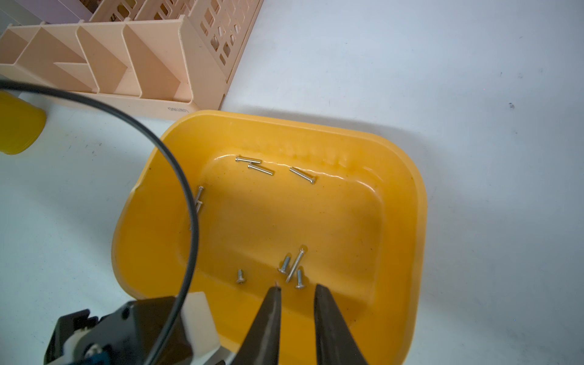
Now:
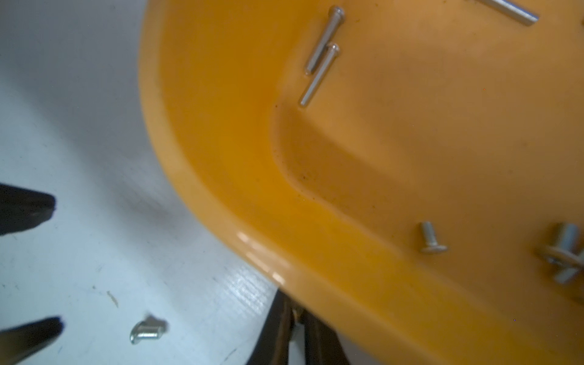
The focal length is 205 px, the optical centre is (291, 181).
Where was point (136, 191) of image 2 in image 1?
[127, 295]
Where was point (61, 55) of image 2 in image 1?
[94, 239]
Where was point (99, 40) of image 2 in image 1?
[111, 228]
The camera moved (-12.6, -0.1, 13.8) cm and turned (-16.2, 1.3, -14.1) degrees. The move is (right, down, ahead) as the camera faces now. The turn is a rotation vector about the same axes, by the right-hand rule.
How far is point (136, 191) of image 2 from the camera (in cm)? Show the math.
Match in image 1: (127, 295)
Lens distortion: small, but non-square pixels can throw off triangulation
Estimated depth: about 10.4 cm
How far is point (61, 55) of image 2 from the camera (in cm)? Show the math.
Match in image 1: (94, 239)
Lens distortion: small, but non-square pixels can throw off triangulation
Estimated depth: about 11.7 cm
